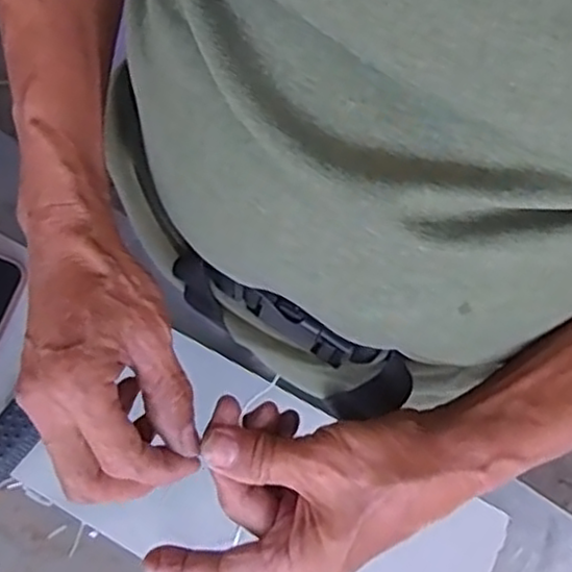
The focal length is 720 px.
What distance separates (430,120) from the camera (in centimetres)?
27.6

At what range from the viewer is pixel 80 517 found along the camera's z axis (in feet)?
1.547

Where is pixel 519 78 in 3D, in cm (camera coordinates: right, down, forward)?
(7.5, -6.7, 23.8)

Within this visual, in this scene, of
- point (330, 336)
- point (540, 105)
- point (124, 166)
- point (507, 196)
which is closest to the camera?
point (540, 105)

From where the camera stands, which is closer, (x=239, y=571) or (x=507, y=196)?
(x=507, y=196)

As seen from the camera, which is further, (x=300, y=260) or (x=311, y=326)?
(x=311, y=326)

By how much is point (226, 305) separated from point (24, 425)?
0.597 ft

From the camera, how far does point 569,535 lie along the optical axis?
19.36 inches

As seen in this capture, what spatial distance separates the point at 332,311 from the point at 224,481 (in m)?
0.104

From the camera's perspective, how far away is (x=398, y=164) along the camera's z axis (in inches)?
10.91

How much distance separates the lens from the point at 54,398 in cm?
31.1

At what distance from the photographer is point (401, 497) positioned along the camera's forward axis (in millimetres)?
326

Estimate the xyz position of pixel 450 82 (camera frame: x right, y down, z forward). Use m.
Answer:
(0.054, -0.068, 0.243)

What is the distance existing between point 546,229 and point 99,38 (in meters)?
0.244

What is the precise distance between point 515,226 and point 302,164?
0.084 m

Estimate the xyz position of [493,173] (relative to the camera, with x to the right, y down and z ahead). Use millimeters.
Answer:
(77, -42, 277)

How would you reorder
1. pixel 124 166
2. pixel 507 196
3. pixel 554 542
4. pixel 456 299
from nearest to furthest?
pixel 507 196, pixel 456 299, pixel 124 166, pixel 554 542

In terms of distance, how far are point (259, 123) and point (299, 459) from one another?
0.498ft

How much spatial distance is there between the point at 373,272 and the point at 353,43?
0.327 feet

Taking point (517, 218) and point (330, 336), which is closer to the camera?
point (517, 218)

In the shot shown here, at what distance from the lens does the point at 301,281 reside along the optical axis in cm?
32.3

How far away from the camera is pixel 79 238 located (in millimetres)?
329

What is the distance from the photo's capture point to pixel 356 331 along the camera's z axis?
33.7cm
